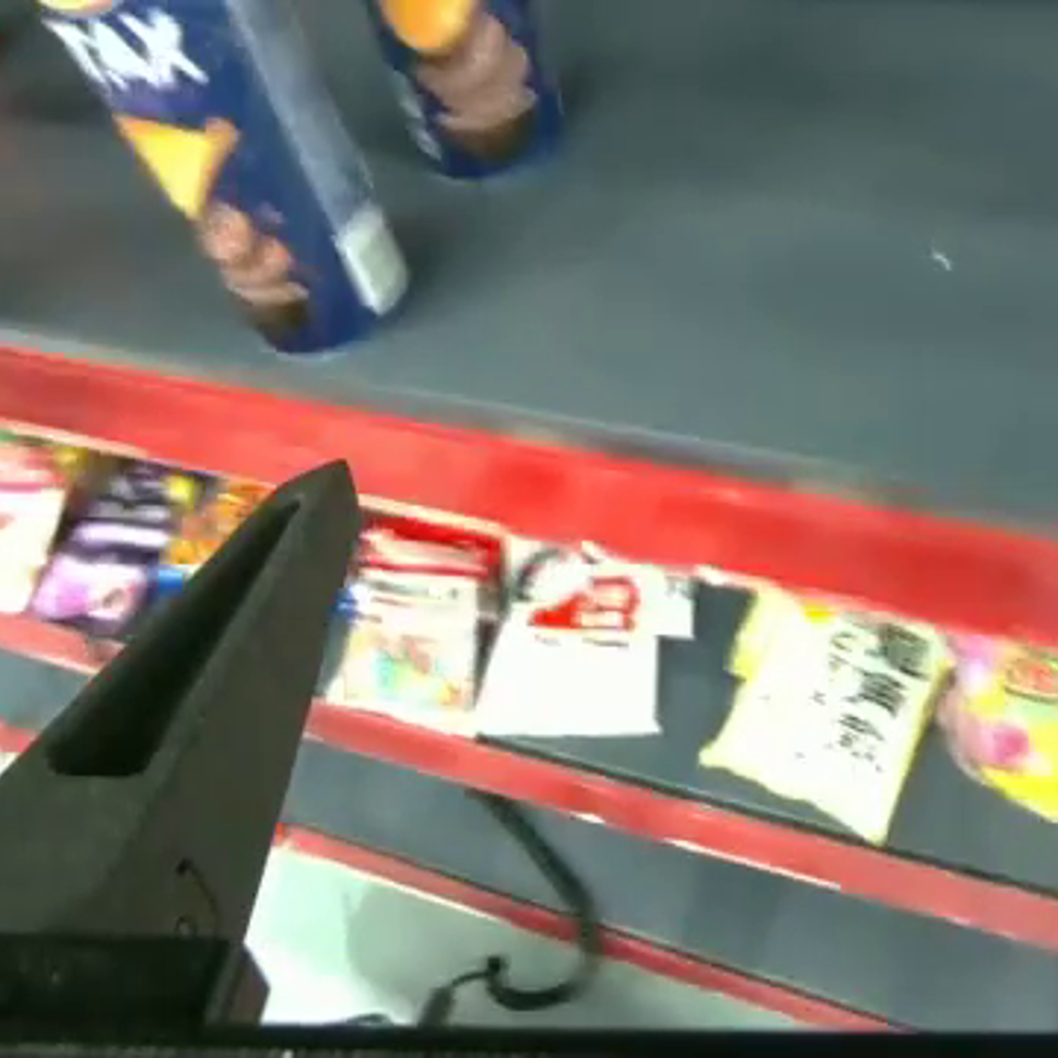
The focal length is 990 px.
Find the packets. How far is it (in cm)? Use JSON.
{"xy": [830, 692], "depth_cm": 68.6}
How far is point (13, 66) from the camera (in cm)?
57.2
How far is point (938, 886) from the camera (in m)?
0.64
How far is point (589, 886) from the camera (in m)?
1.05
